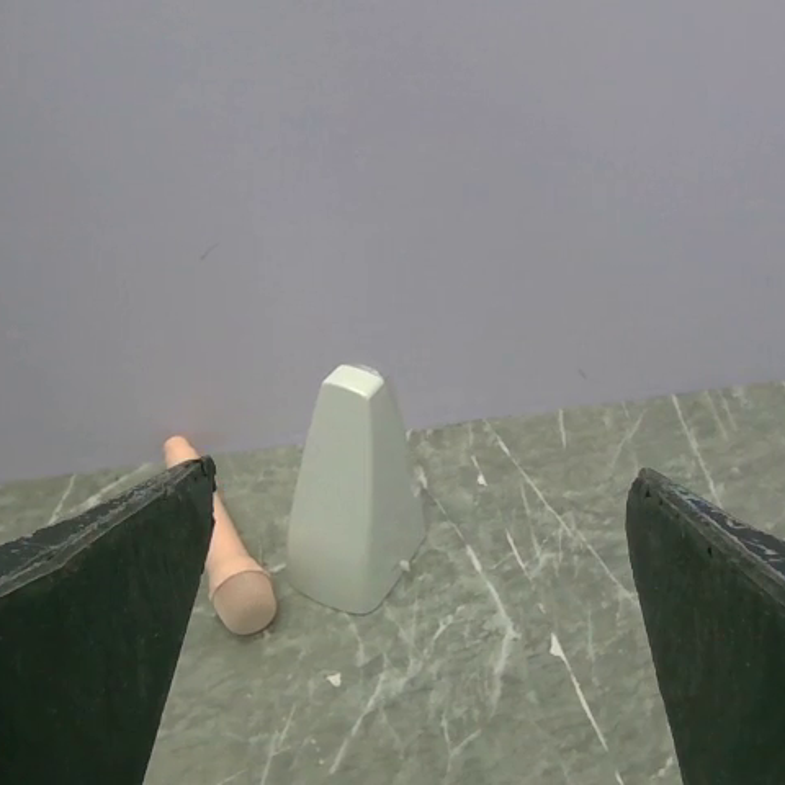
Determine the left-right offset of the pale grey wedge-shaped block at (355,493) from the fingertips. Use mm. Approximately 65 millimetres left.
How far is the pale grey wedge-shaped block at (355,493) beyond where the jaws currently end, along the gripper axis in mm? Approx. 196 millimetres.
